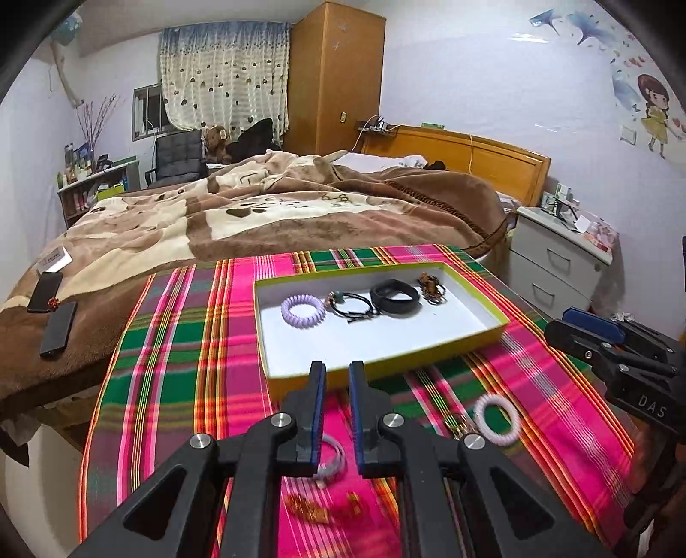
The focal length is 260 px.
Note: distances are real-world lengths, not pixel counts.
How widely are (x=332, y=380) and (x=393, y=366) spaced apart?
0.187 feet

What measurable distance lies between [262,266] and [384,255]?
21.1 cm

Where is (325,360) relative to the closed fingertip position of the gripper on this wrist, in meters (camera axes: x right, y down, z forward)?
(-0.014, 0.024, 0.122)

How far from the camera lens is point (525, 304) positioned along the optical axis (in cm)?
36.4

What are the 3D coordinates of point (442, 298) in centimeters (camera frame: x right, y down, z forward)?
(14.7, -0.3, 35.8)

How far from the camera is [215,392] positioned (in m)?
0.208

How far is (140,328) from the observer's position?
10.14 inches

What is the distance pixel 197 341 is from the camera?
0.841 feet

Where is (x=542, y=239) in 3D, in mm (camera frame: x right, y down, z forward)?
(704, -212, 701)

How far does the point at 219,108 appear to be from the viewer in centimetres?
178.1

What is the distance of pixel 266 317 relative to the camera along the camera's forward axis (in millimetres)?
299

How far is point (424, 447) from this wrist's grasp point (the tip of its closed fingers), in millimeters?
73

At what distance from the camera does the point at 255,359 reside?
0.247 metres

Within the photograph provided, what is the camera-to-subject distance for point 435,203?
0.908 metres

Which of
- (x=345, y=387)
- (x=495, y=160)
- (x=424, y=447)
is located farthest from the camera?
(x=495, y=160)

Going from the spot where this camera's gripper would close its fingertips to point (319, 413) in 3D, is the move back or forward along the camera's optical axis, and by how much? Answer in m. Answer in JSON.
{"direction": "back", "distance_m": 0.049}

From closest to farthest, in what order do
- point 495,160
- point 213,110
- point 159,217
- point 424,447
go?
point 424,447 → point 159,217 → point 495,160 → point 213,110

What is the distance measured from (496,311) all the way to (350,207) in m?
0.686

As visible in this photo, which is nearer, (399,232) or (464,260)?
(464,260)

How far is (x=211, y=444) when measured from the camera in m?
0.059

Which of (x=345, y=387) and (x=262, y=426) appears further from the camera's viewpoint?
(x=345, y=387)

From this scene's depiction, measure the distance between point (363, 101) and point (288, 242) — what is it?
1.841m

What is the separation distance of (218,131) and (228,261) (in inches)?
86.79

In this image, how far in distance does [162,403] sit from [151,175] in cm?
247.2

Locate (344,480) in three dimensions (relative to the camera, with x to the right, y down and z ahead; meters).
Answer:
(0.003, 0.129, 0.158)

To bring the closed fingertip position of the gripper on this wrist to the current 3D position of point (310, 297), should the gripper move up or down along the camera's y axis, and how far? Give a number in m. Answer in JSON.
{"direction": "up", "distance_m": 0.038}
